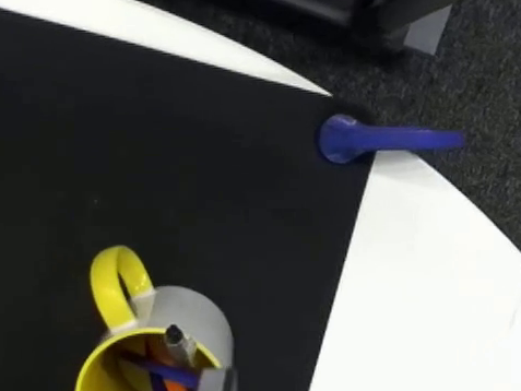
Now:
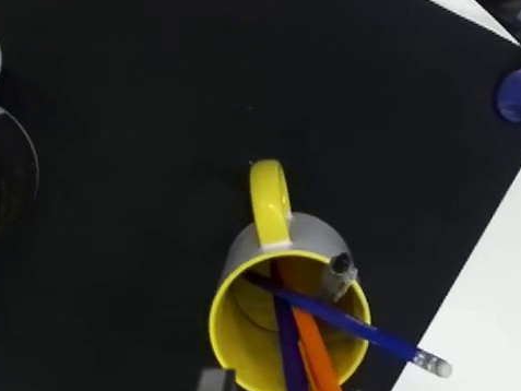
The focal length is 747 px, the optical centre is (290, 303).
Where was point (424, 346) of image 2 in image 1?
[315, 386]
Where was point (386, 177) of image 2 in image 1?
[237, 237]
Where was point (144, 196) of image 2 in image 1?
[17, 301]
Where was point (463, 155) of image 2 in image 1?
[304, 203]
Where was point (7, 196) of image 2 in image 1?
out of view
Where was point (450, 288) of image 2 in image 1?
[325, 327]
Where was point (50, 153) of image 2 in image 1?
out of view
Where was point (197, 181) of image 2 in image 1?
[63, 278]
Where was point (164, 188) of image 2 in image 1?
[34, 290]
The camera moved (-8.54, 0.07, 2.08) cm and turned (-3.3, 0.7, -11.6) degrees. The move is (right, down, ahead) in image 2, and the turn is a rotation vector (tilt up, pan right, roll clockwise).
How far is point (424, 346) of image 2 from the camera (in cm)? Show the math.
Match in image 1: (315, 386)
Lens distortion: small
Corrected for the turn = (315, 386) rotated by (3.3, -0.7, 11.6) degrees = (293, 345)
Disparity in x = 293 − 424 = -131 px
Pixels from centre = 293 − 290 = 3 px
Depth = (focal length × move right − pixels from centre × move ahead) ÷ disparity = (747 × (-8.54) − 3 × 2.08) ÷ (-131) = (-6379.38 − 6.24) ÷ (-131) = -6385.62 ÷ (-131) = 48.7 cm
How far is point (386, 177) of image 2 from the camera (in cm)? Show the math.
Match in image 1: (237, 237)
Lens distortion: small
Corrected for the turn = (237, 237) rotated by (3.3, -0.7, 11.6) degrees = (246, 183)
Disparity in x = 246 − 386 = -140 px
Pixels from centre = 246 − 290 = -44 px
Depth = (focal length × move right − pixels from centre × move ahead) ÷ disparity = (747 × (-8.54) − (-44) × 2.08) ÷ (-140) = (-6379.38 − (-91.52)) ÷ (-140) = -6287.86 ÷ (-140) = 44.9 cm
